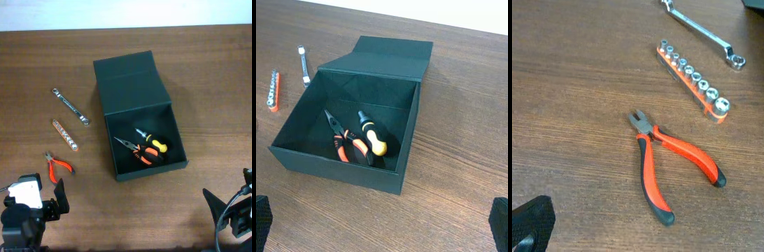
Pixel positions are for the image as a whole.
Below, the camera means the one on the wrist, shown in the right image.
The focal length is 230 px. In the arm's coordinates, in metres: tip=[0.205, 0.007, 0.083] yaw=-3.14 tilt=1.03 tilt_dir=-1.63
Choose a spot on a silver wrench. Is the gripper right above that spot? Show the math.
Silver wrench: at (704, 33)
Going straight down, the gripper lands at: (647, 236)
Error right in the picture ~ 0.065 m
Error up in the picture ~ 0.246 m
Picture right, in the arm's axes = (cos(yaw), sin(yaw)) = (cos(-3.14), sin(-3.14)) = (-1.000, -0.002)
Picture up, in the arm's axes = (-sin(yaw), cos(yaw)) = (0.002, -1.000)
Move = error right * picture right + error up * picture up = 0.065 * (-1.000, -0.002) + 0.246 * (0.002, -1.000) = (-0.065, -0.246) m
New position = tip + move = (0.205, 0.007) + (-0.065, -0.246) = (0.140, -0.239) m
Length of the move = sqrt((-0.065)**2 + (-0.246)**2) = 0.254 m
Lined up (within 0.02 m)? 0.254 >= 0.02, so no
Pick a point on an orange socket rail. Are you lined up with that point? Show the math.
Orange socket rail: at (693, 80)
Going straight down, the gripper lands at: (647, 236)
Error right in the picture ~ 0.041 m
Error up in the picture ~ 0.152 m
Picture right, in the arm's axes = (cos(yaw), sin(yaw)) = (cos(-3.14), sin(-3.14)) = (-1.000, -0.002)
Picture up, in the arm's axes = (-sin(yaw), cos(yaw)) = (0.002, -1.000)
Move = error right * picture right + error up * picture up = 0.041 * (-1.000, -0.002) + 0.152 * (0.002, -1.000) = (-0.041, -0.152) m
New position = tip + move = (0.205, 0.007) + (-0.041, -0.152) = (0.164, -0.145) m
Length of the move = sqrt((-0.041)**2 + (-0.152)**2) = 0.157 m
Lined up (within 0.02 m)? 0.157 >= 0.02, so no
